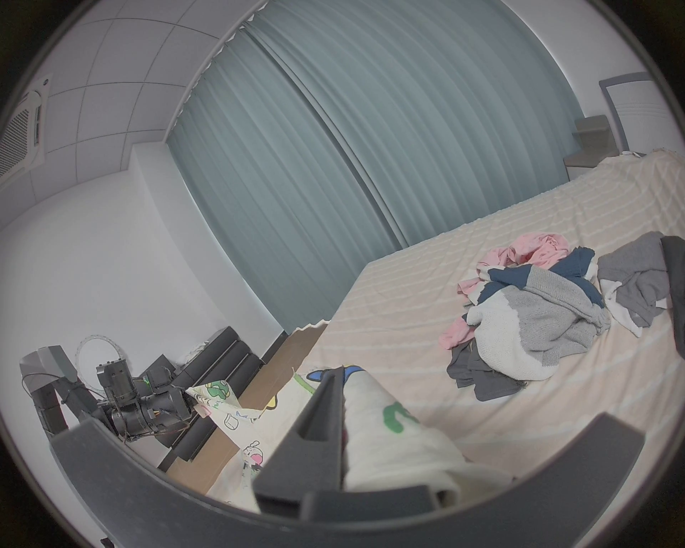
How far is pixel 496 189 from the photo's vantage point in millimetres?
860

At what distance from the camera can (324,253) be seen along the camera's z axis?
4.852 ft

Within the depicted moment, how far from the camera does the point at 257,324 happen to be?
72.64 inches

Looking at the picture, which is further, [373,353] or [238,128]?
[238,128]

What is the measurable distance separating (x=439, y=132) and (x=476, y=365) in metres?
1.190

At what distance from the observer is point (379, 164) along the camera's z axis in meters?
1.030

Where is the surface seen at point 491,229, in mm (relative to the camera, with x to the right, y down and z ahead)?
(639, -189, 644)

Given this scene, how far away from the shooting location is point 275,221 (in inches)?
57.84

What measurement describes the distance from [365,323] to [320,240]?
3.067ft

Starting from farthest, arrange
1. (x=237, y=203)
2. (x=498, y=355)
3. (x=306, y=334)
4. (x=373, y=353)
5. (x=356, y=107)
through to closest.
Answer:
1. (x=306, y=334)
2. (x=237, y=203)
3. (x=356, y=107)
4. (x=373, y=353)
5. (x=498, y=355)

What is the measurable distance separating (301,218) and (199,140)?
4.627 ft

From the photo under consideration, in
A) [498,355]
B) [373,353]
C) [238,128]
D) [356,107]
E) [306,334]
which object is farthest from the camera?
[306,334]

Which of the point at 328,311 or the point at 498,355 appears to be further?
the point at 328,311

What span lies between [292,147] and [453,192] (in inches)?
44.18

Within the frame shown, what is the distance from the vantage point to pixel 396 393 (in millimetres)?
334

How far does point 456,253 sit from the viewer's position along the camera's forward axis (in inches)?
26.57

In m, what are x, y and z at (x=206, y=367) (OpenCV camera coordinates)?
(-1.176, 0.812, 1.269)

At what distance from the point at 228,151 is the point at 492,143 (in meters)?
1.974

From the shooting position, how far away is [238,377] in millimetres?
1452

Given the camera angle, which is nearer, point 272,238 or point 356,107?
point 356,107

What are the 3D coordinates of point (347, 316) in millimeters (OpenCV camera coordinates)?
(23, 180, 776)

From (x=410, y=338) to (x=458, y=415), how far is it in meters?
0.241

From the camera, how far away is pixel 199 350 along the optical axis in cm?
131.6
